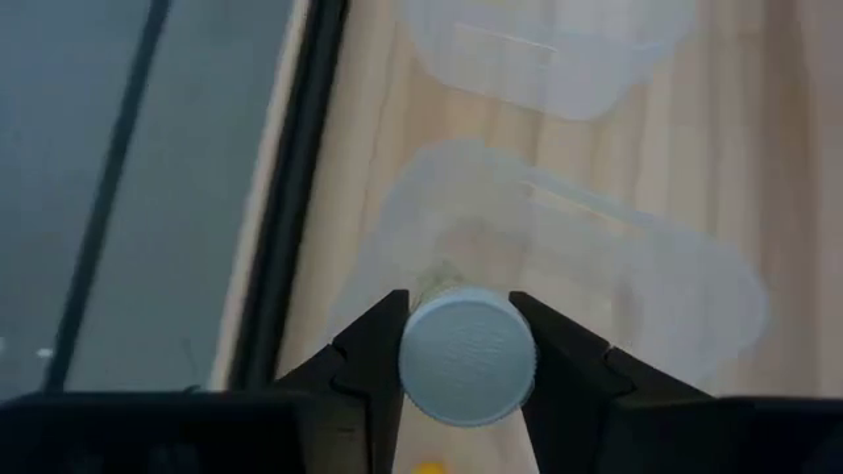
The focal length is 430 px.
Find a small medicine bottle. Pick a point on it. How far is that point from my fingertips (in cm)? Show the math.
Where the fingertips would meet: at (464, 316), depth ~ 11.0 cm
Small medicine bottle: at (466, 357), depth ~ 8.0 cm
Forward = object depth - fingertip depth = 8.0 - 11.0 = -3.0 cm
Right of the fingertips ~ -0.2 cm
Down from the fingertips ~ 0.3 cm
Total distance = sqrt(forward**2 + right**2 + down**2) = sqrt((-3.0)**2 + (-0.2)**2 + 0.3**2) = 3.0 cm
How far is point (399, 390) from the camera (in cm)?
8.8
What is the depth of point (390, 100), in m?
0.260
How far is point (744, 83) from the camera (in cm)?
23.3
